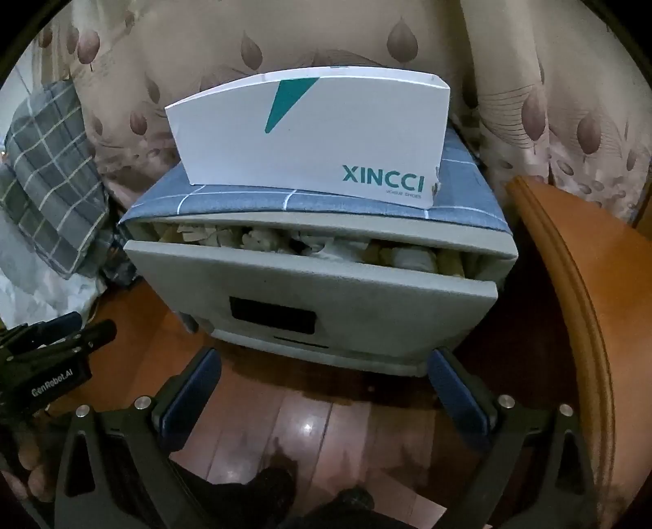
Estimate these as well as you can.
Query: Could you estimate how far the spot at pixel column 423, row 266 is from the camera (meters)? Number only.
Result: 0.187
